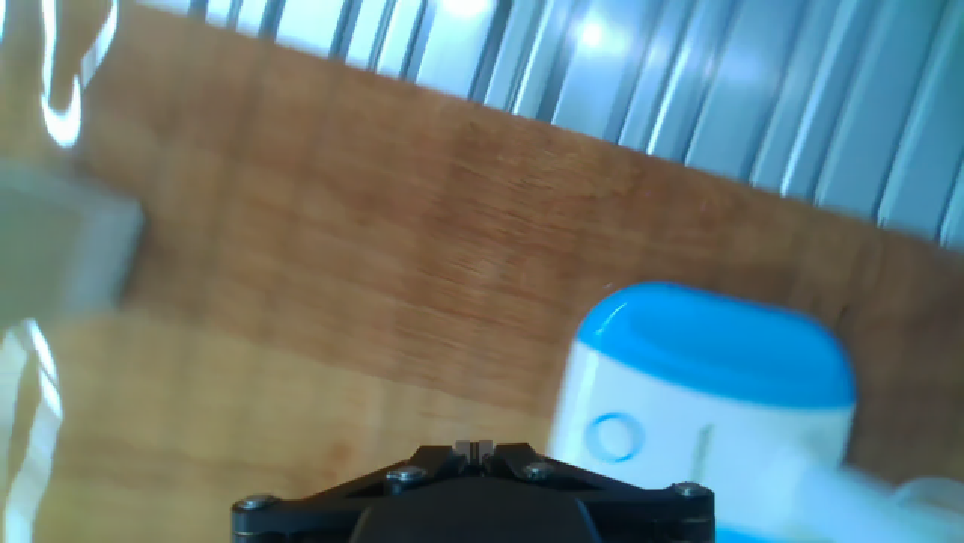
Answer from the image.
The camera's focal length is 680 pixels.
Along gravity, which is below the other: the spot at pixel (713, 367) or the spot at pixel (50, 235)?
The spot at pixel (713, 367).
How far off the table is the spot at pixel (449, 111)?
Around 0.0 cm.
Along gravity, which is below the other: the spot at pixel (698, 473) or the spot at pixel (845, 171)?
The spot at pixel (845, 171).
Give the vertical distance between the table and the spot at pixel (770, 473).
Around 3.3 cm.
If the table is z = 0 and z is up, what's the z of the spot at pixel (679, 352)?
Around 2.4 cm.
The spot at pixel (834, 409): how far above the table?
Around 2.6 cm.
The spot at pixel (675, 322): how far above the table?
Around 2.1 cm.
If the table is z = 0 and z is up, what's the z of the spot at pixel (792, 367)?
Around 2.4 cm.
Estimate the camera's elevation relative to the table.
Around 37.7 cm.
